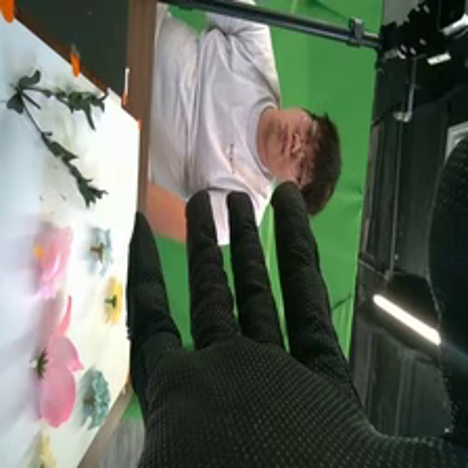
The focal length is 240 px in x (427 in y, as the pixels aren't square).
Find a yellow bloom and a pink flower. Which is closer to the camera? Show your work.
Yellow bloom: pixel (115, 291), depth ≈ 38.2 cm
Pink flower: pixel (55, 364), depth ≈ 23.5 cm
Compare the depths: 23.5 < 38.2
Closer: pink flower
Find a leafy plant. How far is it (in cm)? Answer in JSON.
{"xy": [84, 103], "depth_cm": 29.0}
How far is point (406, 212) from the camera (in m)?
2.627
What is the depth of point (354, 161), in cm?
156.1
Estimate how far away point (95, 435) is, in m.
0.349
